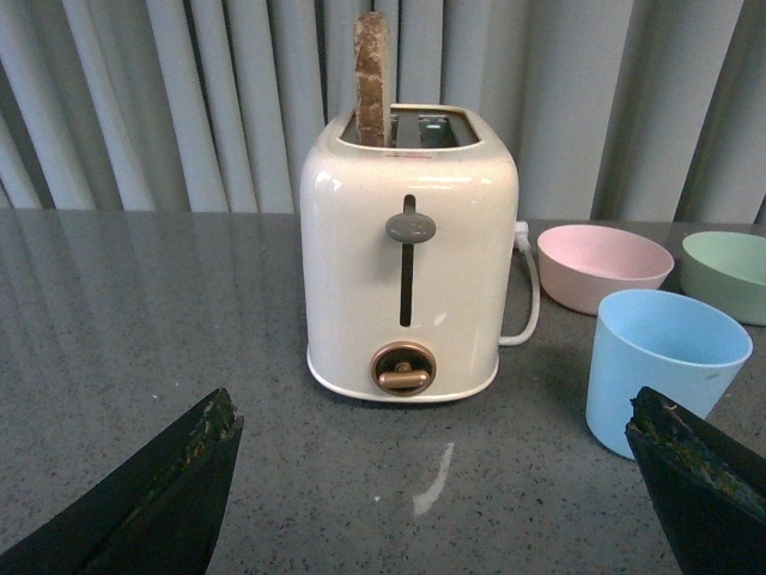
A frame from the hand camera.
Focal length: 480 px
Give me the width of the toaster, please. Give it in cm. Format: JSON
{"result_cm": 11.9}
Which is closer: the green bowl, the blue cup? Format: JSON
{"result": "blue cup"}
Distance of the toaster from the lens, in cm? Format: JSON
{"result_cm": 22.8}
